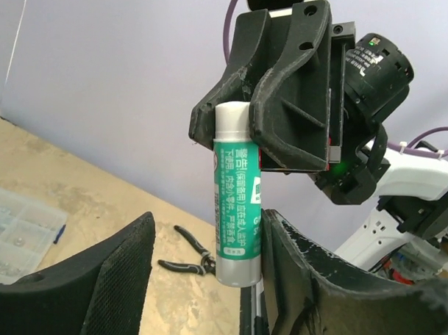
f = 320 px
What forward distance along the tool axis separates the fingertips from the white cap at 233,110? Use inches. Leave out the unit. 0.6
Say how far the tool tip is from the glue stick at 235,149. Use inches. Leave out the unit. 1.6
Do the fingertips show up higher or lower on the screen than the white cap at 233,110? lower
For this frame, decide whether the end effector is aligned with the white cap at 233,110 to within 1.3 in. nope
